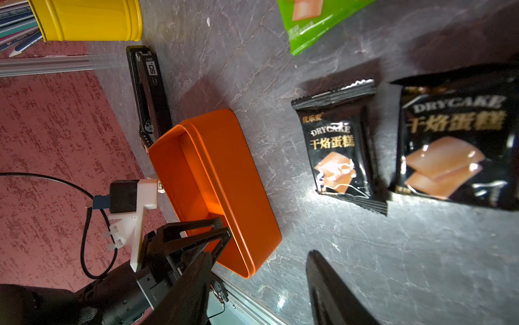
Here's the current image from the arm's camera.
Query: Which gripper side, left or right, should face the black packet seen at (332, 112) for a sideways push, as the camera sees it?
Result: Right
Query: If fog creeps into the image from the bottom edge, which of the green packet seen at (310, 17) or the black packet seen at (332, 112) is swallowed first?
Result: The black packet
